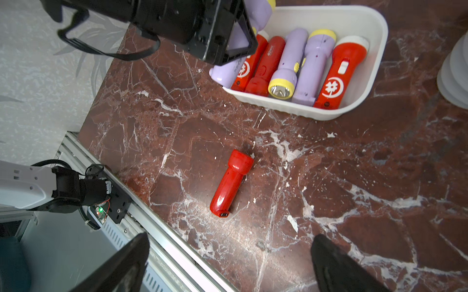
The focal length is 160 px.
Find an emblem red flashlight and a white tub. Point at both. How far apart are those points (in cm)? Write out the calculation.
Emblem red flashlight: at (241, 161), depth ≈ 29.7 cm
White tub: at (350, 20), depth ≈ 26.2 cm
Difference in the image plane ≈ 27.3 cm
Depth difference = 29.7 − 26.2 = 3.5 cm
Distance = √(difference in the image plane² + depth difference²) = √(27.3² + 3.5²) = 27.5 cm
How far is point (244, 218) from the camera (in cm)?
31.8
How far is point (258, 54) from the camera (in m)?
0.331
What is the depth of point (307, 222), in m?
0.279
